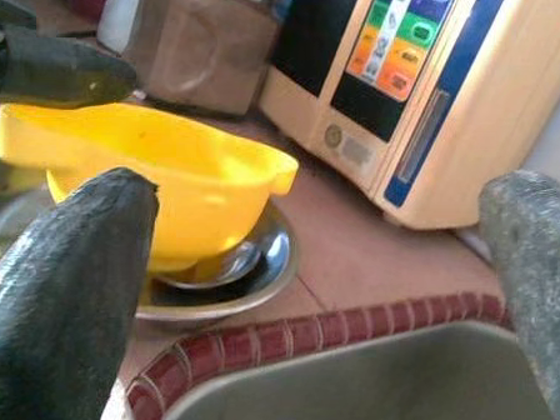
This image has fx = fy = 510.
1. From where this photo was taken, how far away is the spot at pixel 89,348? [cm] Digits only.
7.1
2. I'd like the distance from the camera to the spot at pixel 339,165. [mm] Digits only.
406
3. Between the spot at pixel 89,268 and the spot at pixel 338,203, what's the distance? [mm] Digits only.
347
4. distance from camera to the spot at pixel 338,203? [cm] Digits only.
41.0
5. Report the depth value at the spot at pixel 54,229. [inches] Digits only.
2.8
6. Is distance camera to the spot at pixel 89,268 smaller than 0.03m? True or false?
false
